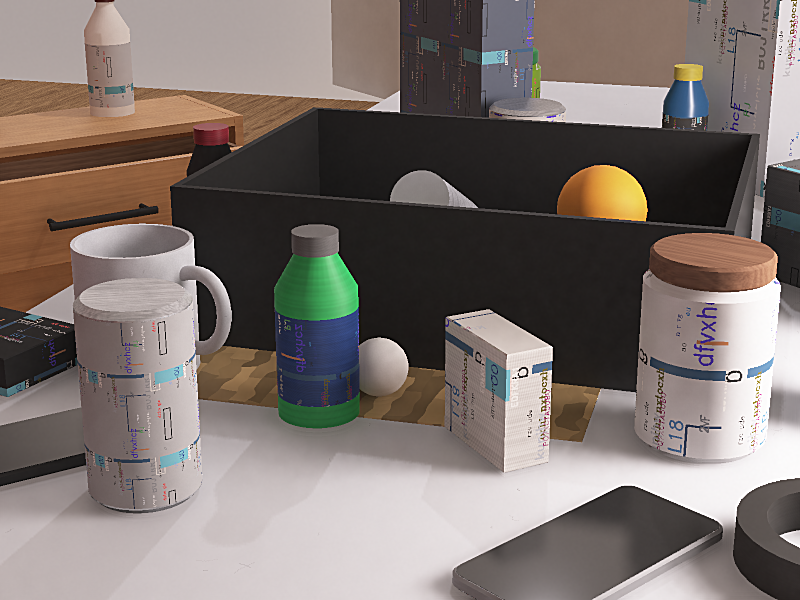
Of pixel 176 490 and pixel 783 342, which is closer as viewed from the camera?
pixel 176 490

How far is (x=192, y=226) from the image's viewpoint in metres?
1.004

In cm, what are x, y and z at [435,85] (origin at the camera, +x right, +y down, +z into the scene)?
(3.7, -22.4, 143.6)

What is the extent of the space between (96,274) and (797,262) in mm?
581

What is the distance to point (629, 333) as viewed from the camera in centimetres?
93.2

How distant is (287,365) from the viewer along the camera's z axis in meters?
0.883

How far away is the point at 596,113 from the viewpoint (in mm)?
1835

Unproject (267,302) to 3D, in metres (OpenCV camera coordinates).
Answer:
(-0.097, 0.002, 1.006)

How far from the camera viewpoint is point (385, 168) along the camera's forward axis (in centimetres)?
126.2

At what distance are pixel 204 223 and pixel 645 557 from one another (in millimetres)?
433

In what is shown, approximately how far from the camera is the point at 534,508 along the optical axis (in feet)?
2.588

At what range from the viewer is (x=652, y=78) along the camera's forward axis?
462.3 centimetres

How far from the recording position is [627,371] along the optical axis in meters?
0.941

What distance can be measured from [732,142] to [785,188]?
5.9 centimetres

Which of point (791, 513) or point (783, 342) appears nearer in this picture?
point (791, 513)

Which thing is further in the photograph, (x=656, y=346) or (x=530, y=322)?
(x=530, y=322)

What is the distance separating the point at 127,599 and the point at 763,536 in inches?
12.87
